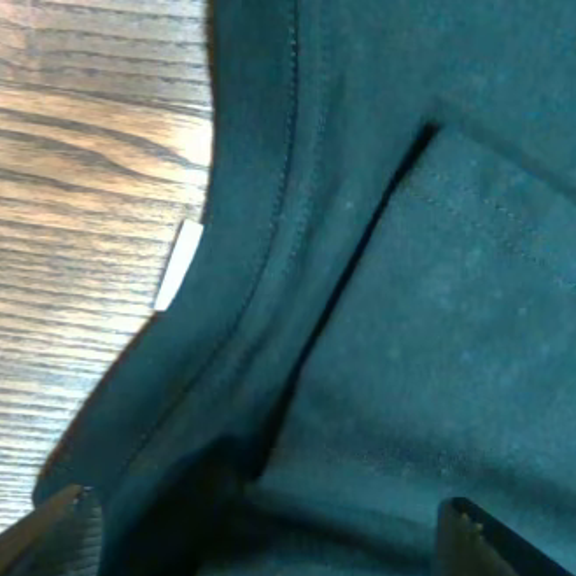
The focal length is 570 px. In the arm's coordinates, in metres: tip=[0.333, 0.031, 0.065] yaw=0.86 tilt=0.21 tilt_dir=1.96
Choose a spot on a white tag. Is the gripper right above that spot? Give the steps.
White tag: at (189, 233)
Spot straight below the gripper: (245, 364)
Offset right in the picture ≈ -0.016 m
Offset up in the picture ≈ 0.038 m
Picture right, in the arm's axes = (cos(yaw), sin(yaw)) = (cos(0.86), sin(0.86)) = (0.652, 0.758)
Picture up, in the arm's axes = (-sin(yaw), cos(yaw)) = (-0.758, 0.652)
Move = offset right × picture right + offset up × picture up = -0.016 × (0.652, 0.758) + 0.038 × (-0.758, 0.652) = (-0.039, 0.013) m
Target = tip + move = (0.333, 0.031) + (-0.039, 0.013) = (0.294, 0.044) m
Distance to move = √((-0.039)² + 0.013²) = 0.041 m
Lined up (within 0.02 m)? 0.041 ≥ 0.02, so no
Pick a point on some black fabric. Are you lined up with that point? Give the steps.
Black fabric: at (498, 316)
Spot straight below the gripper: (245, 364)
Offset right in the picture ≈ 0.075 m
Offset up in the picture ≈ 0.014 m
Picture right, in the arm's axes = (cos(yaw), sin(yaw)) = (cos(0.86), sin(0.86)) = (0.652, 0.758)
Picture up, in the arm's axes = (-sin(yaw), cos(yaw)) = (-0.758, 0.652)
Move = offset right × picture right + offset up × picture up = 0.075 × (0.652, 0.758) + 0.014 × (-0.758, 0.652) = (0.038, 0.066) m
Target = tip + move = (0.333, 0.031) + (0.038, 0.066) = (0.371, 0.097) m
Distance to move = √(0.038² + 0.066²) = 0.076 m
Lined up (within 0.02 m)? 0.076 ≥ 0.02, so no
